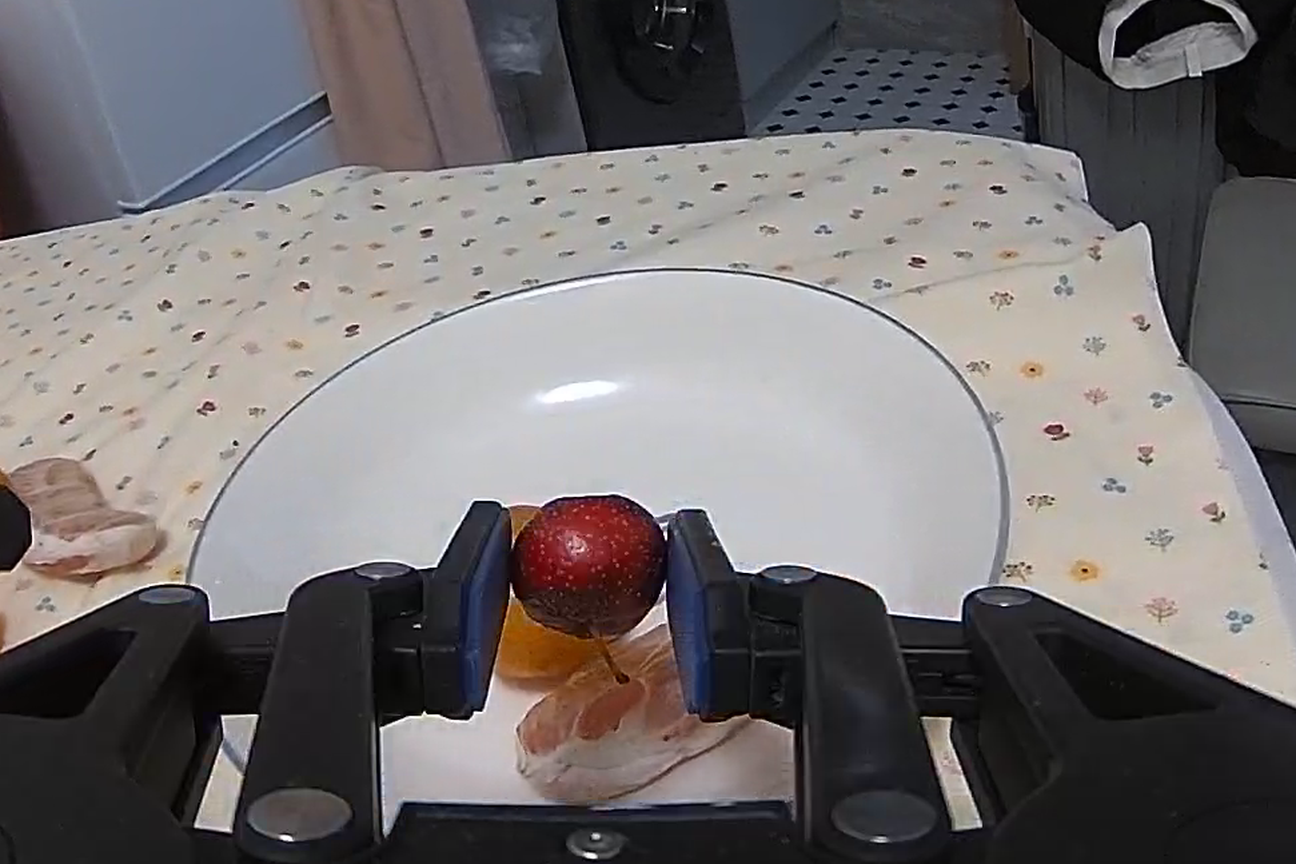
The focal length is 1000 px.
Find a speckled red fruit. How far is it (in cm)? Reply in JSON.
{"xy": [590, 565], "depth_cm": 12.7}
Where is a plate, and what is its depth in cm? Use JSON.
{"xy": [768, 370], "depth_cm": 29.1}
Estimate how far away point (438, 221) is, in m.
0.48
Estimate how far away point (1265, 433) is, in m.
0.68
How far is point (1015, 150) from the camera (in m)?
0.44
